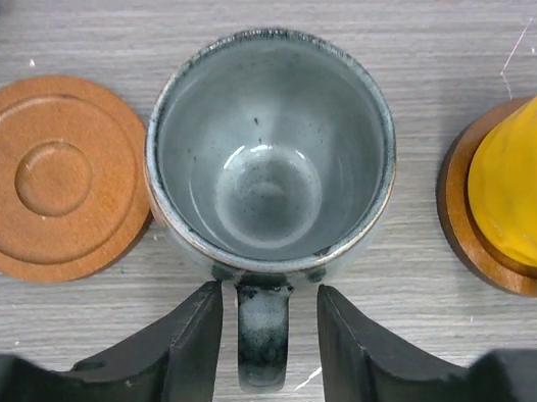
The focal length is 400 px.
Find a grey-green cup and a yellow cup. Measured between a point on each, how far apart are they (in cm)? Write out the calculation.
Grey-green cup: pixel (272, 145), depth ≈ 16.4 cm
Yellow cup: pixel (535, 167), depth ≈ 15.0 cm
Difference across the image ≈ 10.1 cm
Depth difference = 16.4 - 15.0 = 1.4 cm
Distance = √(difference across the image² + depth difference²) = √(10.1² + 1.4²) = 10.2 cm
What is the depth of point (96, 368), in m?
0.069
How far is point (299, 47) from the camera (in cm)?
12.8
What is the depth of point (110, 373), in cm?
6.6
